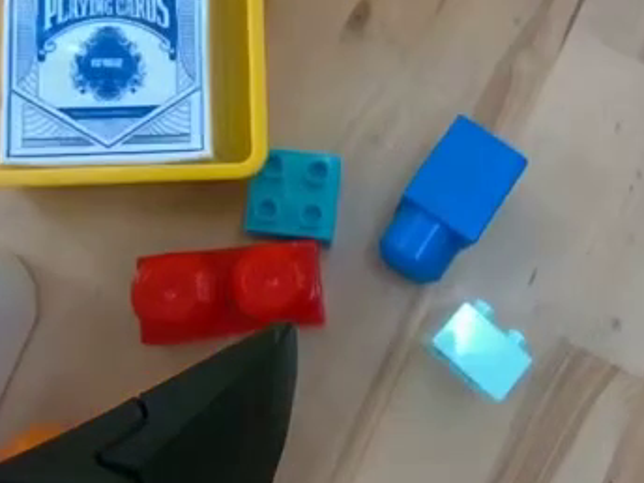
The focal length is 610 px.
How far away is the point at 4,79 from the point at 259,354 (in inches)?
6.48

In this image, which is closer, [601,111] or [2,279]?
[2,279]

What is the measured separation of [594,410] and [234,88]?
0.184m

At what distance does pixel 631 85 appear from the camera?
24.9cm

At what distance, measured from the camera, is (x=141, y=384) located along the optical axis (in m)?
0.237

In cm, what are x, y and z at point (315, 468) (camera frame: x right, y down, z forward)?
(-0.2, 8.5, 23.0)

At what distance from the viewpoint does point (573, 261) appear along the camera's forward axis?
0.782ft

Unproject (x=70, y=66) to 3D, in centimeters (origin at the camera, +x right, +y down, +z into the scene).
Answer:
(-8.0, -5.7, 21.2)

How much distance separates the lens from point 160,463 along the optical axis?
0.217 feet

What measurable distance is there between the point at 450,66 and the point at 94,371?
0.183 meters

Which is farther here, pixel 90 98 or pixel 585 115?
pixel 585 115

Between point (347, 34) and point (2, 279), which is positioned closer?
point (2, 279)

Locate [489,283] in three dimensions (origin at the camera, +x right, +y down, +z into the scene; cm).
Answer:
(6.8, 1.7, 23.8)

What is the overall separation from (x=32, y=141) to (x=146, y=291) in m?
0.060

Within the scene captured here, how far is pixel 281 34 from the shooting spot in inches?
10.07

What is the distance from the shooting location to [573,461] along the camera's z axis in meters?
0.227

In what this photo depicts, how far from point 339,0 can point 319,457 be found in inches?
7.27

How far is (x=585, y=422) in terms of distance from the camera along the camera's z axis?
229 millimetres

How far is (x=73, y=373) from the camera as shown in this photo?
238mm

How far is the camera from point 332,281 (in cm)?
24.0
